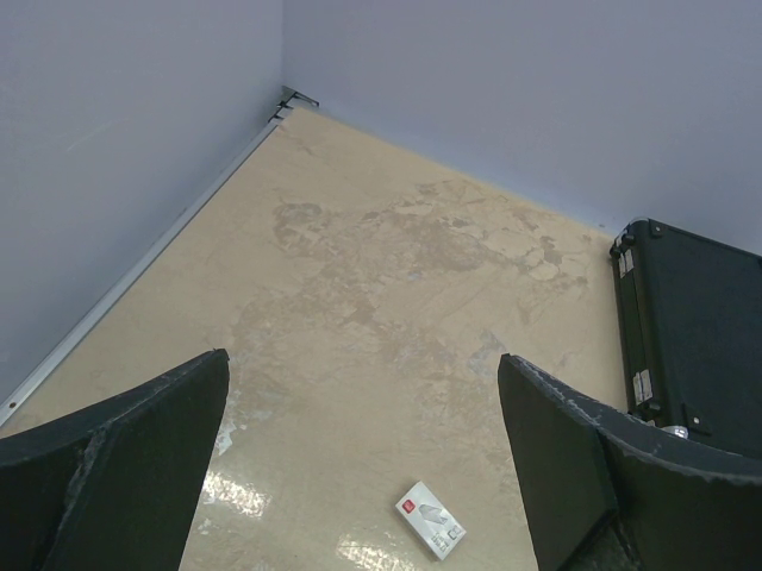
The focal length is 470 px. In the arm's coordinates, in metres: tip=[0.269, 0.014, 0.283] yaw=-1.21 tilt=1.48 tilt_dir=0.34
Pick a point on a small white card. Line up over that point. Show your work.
Small white card: pixel (424, 512)
Spot straight below the gripper: (307, 522)
Offset right in the image ≈ 0.090 m
Offset up in the image ≈ 0.008 m
Image right, in the arm's axes = (cos(yaw), sin(yaw)) = (cos(-1.21), sin(-1.21)) = (0.353, -0.936)
Image up, in the arm's axes = (-sin(yaw), cos(yaw)) = (0.936, 0.353)
Move = offset right · image right + offset up · image up = 0.090 · (0.353, -0.936) + 0.008 · (0.936, 0.353) = (0.039, -0.081) m
New position = tip + move = (0.269, 0.014) + (0.039, -0.081) = (0.308, -0.067) m
Length of the move = √(0.039² + (-0.081)²) = 0.090 m
Lined up already (within 0.02 m)? 0.090 ≥ 0.02, so no
